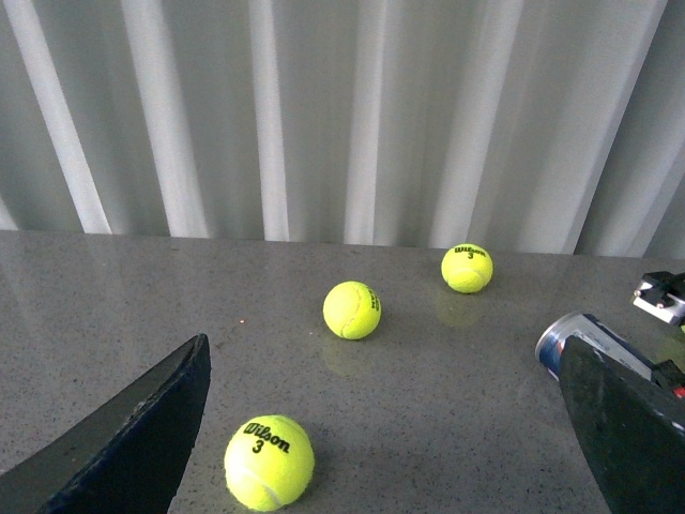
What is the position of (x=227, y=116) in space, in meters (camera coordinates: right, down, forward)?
(-0.168, -0.216, 0.625)

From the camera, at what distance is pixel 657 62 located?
0.566 meters

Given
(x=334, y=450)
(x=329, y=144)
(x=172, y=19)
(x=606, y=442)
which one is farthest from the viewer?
(x=329, y=144)

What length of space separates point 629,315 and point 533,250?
186 millimetres

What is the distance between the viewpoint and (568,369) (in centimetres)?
9.7

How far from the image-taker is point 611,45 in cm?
54.5

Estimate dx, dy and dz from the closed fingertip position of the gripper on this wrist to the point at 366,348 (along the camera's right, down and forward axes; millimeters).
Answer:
(19, 77, 394)

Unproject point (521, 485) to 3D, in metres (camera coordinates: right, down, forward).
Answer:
(0.152, 0.188, 0.358)

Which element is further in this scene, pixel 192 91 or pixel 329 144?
pixel 329 144

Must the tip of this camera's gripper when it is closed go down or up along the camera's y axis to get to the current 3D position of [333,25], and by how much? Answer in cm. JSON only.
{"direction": "up", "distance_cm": 32.8}

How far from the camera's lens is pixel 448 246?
0.712 meters

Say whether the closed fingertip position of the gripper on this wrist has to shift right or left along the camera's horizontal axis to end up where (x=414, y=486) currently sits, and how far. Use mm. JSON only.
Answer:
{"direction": "right", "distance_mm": 52}

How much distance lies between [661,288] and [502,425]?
23.4 centimetres

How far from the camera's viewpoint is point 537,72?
0.577 metres

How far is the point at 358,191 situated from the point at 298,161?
0.336ft

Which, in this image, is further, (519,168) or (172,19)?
(519,168)

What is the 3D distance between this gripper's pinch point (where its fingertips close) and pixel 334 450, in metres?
0.314

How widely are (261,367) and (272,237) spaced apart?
0.299m

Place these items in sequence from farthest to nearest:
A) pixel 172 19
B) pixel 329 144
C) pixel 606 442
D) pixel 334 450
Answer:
pixel 329 144
pixel 172 19
pixel 334 450
pixel 606 442

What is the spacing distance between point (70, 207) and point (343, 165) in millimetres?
457

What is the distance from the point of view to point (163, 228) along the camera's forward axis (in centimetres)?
72.7

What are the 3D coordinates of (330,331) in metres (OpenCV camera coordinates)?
(-0.014, 0.082, 0.518)

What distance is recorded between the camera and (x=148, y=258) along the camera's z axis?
2.104ft

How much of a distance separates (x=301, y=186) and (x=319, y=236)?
0.338ft

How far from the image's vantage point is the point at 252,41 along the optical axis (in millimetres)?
547

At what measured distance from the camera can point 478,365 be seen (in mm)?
478
